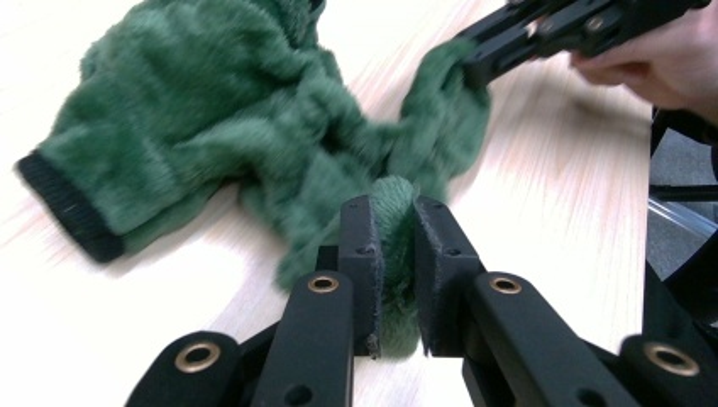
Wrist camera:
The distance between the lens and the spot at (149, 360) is 5.8 inches.
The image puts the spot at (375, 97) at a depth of 10.1 inches.
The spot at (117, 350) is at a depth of 5.8 inches.
